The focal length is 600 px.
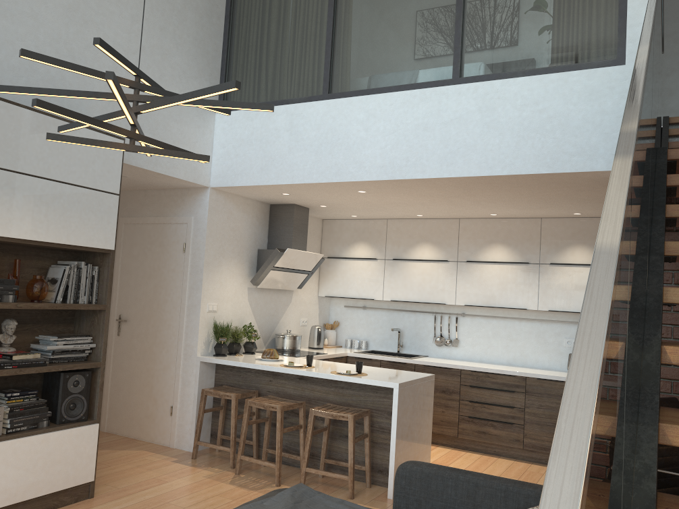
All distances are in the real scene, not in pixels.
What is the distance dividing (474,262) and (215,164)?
2878mm

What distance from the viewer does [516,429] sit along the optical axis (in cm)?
578

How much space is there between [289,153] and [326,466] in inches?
104

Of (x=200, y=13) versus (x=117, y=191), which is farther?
(x=200, y=13)

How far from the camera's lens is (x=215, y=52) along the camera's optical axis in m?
5.56

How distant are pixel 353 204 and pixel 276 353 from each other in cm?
167

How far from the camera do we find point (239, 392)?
514 centimetres

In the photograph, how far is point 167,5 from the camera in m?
5.02

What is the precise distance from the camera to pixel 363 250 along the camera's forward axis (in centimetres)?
704

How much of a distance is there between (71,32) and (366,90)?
2.21 meters

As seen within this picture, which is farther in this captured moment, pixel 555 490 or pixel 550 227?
pixel 550 227

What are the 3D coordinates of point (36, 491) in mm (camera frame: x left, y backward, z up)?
(1864, -3679, -1460)

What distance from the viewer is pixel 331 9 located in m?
5.09

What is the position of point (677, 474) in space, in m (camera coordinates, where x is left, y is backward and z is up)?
(-1.71, -3.01, -1.11)

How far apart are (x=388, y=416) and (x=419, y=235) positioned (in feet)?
8.36

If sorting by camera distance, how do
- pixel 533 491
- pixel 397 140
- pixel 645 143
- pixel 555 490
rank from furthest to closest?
pixel 397 140 → pixel 533 491 → pixel 645 143 → pixel 555 490

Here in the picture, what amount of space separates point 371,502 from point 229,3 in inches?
179

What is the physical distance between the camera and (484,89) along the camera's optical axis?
4.36m

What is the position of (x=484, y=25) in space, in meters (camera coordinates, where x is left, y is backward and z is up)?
(-1.08, -4.46, 1.70)

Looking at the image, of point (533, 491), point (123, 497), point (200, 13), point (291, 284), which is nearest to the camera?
point (533, 491)

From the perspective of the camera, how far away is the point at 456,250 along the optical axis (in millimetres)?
6501

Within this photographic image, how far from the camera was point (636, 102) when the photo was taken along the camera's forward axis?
3.48ft

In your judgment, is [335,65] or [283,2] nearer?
[335,65]
